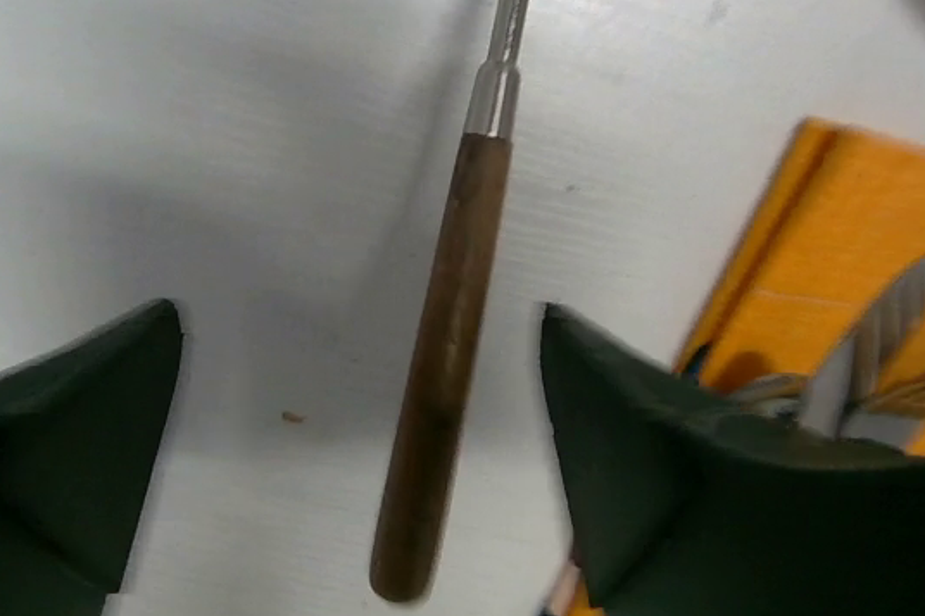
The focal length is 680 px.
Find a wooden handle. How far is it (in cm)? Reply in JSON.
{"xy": [427, 437], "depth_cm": 13.2}
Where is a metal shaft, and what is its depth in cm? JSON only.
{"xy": [496, 87], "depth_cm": 15.0}
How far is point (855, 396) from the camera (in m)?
0.191
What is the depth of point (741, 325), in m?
0.178
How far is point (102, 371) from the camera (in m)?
0.110
